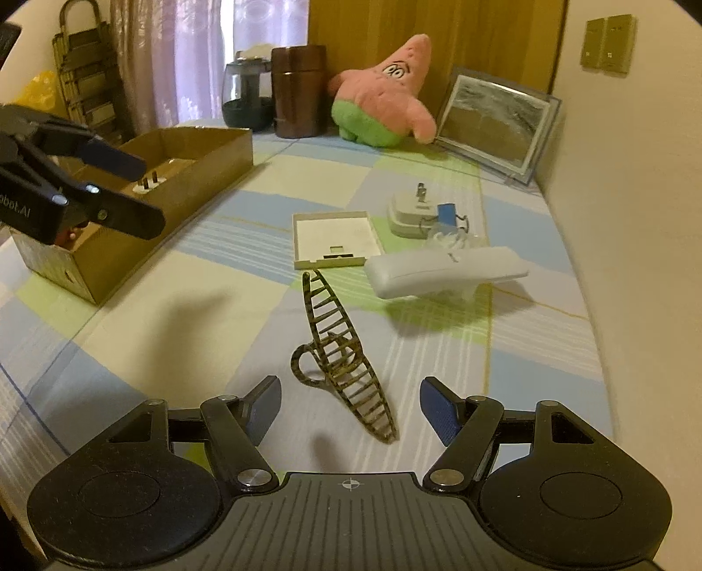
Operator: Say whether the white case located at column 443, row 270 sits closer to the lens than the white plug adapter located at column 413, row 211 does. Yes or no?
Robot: Yes
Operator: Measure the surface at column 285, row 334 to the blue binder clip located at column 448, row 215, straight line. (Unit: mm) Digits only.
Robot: 196
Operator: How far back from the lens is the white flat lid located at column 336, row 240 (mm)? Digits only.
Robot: 324
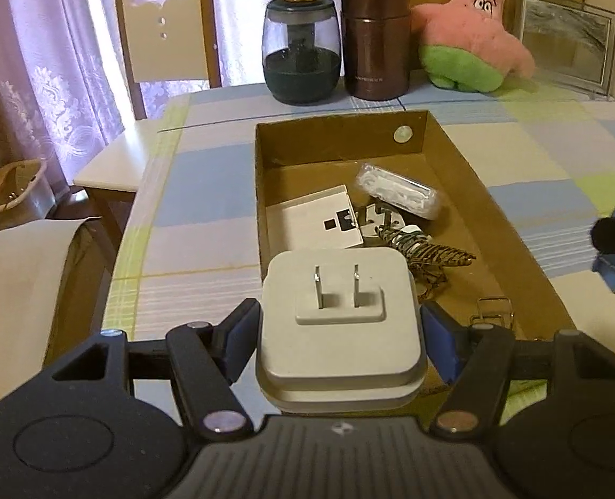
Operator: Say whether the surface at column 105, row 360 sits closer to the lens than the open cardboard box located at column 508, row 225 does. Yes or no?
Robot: Yes
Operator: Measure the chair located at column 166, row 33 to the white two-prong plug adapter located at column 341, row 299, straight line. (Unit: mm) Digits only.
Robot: 1237
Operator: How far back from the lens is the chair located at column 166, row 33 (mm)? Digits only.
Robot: 1060
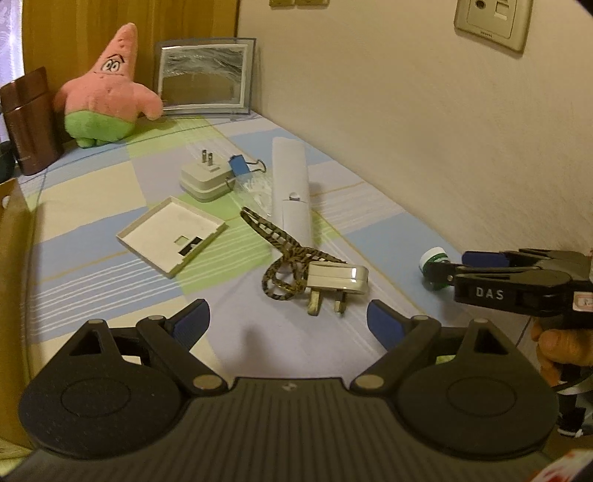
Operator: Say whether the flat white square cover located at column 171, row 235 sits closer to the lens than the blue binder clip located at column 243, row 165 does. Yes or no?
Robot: Yes
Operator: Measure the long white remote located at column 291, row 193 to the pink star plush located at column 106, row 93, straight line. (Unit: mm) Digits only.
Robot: 382
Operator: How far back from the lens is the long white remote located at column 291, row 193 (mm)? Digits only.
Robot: 260
